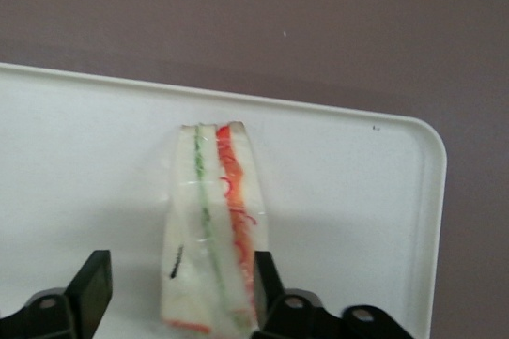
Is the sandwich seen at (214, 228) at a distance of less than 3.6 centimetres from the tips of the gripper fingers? no
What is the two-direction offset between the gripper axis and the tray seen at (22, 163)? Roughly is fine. left by 12 centimetres and up by 3 centimetres
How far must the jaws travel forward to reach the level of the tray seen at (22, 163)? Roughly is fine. 10 centimetres
